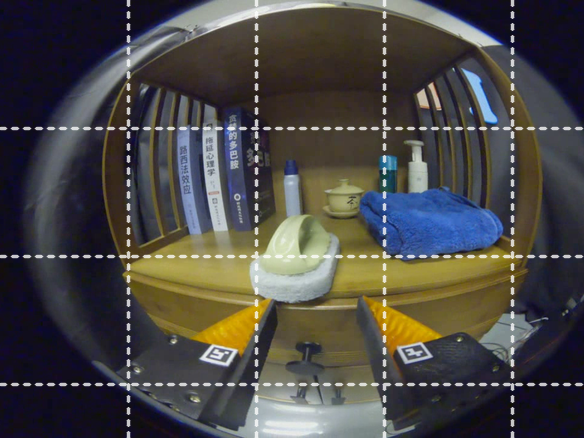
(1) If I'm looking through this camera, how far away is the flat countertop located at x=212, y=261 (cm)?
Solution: 22.8 cm
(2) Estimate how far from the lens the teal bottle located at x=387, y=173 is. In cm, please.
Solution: 37.0 cm
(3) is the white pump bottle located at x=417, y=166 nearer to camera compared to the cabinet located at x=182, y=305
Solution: No
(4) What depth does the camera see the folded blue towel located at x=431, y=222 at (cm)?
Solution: 17.0 cm
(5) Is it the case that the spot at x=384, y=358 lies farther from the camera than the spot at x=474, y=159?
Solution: No
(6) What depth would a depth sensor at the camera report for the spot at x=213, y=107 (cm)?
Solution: 44.2 cm
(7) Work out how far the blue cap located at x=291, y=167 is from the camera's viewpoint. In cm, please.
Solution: 39.2 cm
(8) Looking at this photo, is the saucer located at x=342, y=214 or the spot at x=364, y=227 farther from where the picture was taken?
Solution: The saucer located at x=342, y=214
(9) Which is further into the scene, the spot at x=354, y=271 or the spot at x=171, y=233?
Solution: The spot at x=171, y=233
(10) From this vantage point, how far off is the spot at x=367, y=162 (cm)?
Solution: 44.3 cm
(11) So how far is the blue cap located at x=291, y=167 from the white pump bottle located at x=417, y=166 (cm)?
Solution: 27.0 cm
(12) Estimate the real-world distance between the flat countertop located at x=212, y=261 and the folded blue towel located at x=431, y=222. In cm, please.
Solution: 25.6 cm
